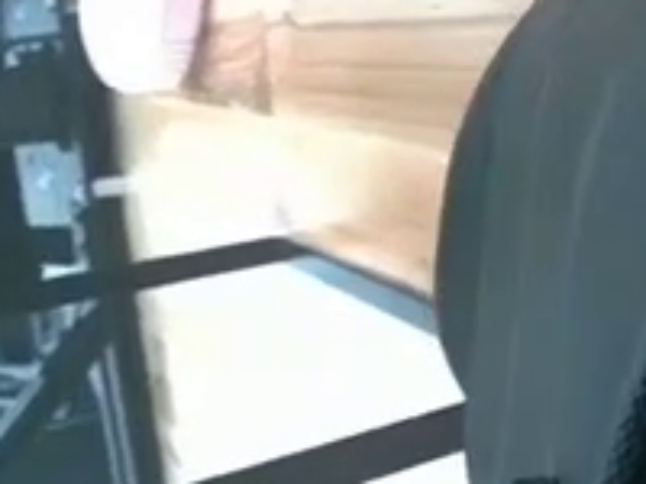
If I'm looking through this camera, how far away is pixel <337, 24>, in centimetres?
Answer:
34.2 centimeters
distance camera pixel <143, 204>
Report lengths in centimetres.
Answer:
63.4 centimeters
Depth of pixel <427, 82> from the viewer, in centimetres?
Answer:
29.0 centimeters
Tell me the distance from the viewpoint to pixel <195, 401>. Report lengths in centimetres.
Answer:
60.3 centimeters
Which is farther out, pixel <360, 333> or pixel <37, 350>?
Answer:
Pixel <37, 350>
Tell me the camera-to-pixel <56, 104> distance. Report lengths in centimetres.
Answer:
68.4 centimeters
